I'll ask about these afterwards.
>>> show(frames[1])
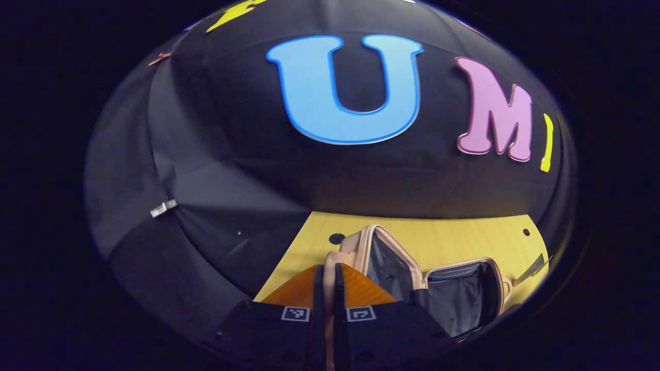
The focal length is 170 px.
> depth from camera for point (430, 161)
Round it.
13 inches
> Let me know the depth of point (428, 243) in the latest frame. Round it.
17 inches
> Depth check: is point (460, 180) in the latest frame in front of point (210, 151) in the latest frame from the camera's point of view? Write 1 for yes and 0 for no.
1
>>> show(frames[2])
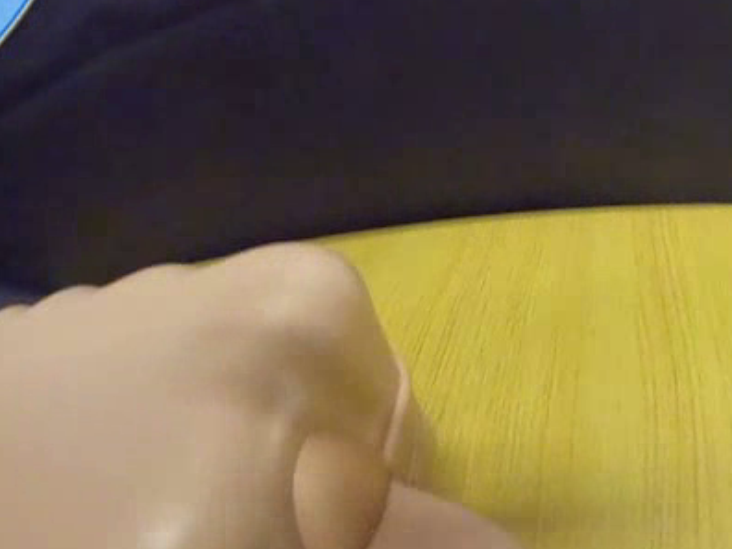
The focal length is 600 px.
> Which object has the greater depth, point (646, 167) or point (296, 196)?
point (296, 196)
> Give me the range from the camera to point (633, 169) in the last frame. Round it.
15 inches
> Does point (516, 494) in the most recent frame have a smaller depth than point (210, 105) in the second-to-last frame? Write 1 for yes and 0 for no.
1
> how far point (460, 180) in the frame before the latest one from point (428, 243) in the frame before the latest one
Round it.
10 inches
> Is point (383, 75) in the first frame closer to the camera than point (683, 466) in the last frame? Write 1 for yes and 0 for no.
0
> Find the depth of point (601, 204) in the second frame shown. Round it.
16 inches
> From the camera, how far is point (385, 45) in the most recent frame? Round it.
15 inches
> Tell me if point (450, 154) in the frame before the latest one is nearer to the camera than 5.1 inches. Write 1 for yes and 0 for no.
0
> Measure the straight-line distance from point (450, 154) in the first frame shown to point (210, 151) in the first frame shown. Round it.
26 inches
